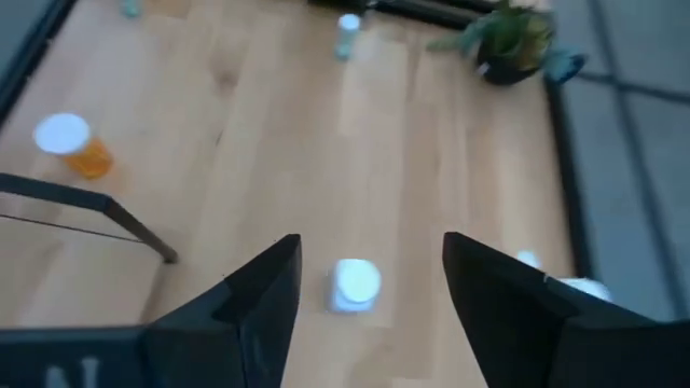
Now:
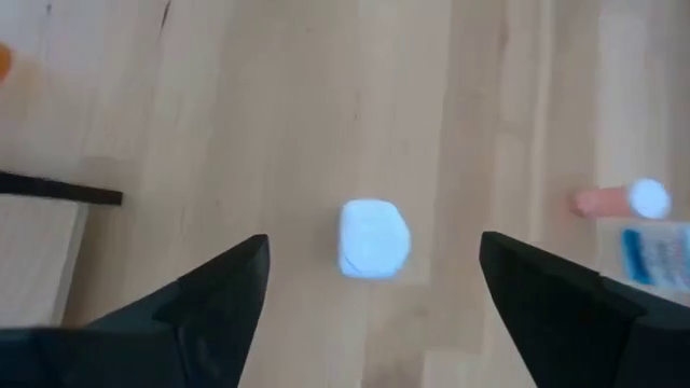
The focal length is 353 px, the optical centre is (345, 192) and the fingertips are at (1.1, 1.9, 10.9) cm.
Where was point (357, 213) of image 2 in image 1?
[349, 262]
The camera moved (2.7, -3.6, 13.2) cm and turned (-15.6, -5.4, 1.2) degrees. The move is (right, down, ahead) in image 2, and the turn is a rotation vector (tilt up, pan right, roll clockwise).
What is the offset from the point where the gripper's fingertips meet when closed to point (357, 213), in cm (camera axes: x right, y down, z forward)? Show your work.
Match in image 1: (349, 262)
Lens distortion: small
With the camera's turn undone = (349, 262) rotated by (15.6, 5.4, -1.2) degrees = (383, 165)
Shift in y = 165 − 213 = -48 px
Pixels from centre = 165 − 192 = -27 px
Depth = (focal length × move down − pixels from centre × move ahead) / shift = (353 × (-3.6) − (-27) × 13.2) / (-48) = (-1270.8 − (-356.4)) / (-48) = -914.4 / (-48) = 19.1 cm
Right of the camera = (x − centre x) × depth / focal length = (357 − 345) × 19.1 / 353 = 0.6 cm
Down from the camera = (y − centre y) × depth / focal length = (213 − 192) × 19.1 / 353 = 1.1 cm
Offset = (right, down, depth) − fingertips = (0.6, 1.1, 19.1) − (1.1, 1.9, 10.9) = (-0.5, -0.8, 8.2) cm
If I closed now, would that point be between the fingertips? no
